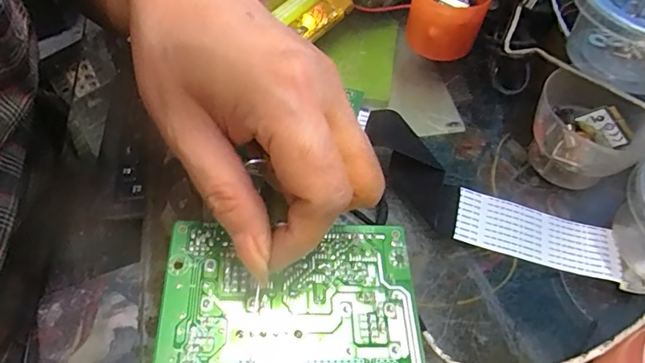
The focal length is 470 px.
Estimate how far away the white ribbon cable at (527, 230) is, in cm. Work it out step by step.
Edge pixels: (456, 214), (621, 262)
True size: about 9.2 cm
Size in the image = sqrt((621 - 456)^2 + (262 - 214)^2) = 172 px
Distance from the camera = focal length * true size / size in the image = 470 * 9.2 / 172 = 25.1 cm
